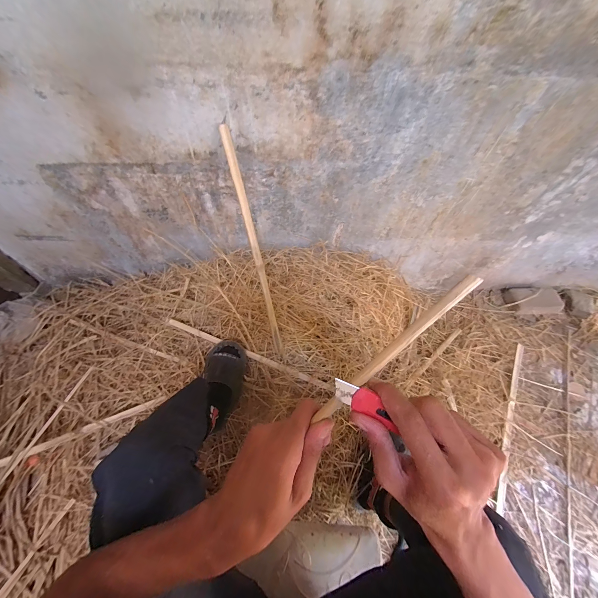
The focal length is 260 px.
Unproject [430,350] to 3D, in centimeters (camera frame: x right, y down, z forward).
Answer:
(49.0, 19.0, 95.6)

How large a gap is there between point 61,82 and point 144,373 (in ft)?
2.53

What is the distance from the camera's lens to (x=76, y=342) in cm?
86.1

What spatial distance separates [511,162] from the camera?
677 mm

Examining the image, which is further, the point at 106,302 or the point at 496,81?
the point at 106,302

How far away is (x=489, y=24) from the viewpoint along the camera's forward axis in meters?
0.46

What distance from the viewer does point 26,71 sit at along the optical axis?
20.30 inches

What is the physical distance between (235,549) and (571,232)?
126.7 centimetres

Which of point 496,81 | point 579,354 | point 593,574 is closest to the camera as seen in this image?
point 496,81

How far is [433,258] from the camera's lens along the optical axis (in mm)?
985

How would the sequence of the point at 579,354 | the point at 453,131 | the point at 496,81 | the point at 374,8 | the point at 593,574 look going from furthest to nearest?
the point at 579,354 → the point at 593,574 → the point at 453,131 → the point at 496,81 → the point at 374,8

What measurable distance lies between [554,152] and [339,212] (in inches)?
21.92

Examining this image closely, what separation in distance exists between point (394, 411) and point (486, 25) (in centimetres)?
69.1

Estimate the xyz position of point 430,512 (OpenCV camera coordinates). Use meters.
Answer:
(0.099, 0.161, 0.193)

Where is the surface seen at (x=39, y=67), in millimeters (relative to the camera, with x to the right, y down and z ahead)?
(-518, -461, 512)

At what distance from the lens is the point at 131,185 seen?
72.5 centimetres

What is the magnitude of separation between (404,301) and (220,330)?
67.0 cm

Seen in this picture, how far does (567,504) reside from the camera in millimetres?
765

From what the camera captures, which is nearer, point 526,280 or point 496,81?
point 496,81

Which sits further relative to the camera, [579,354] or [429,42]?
[579,354]

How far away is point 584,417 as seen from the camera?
898 mm

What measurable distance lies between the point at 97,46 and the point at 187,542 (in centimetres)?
78.0

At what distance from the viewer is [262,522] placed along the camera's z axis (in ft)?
0.68
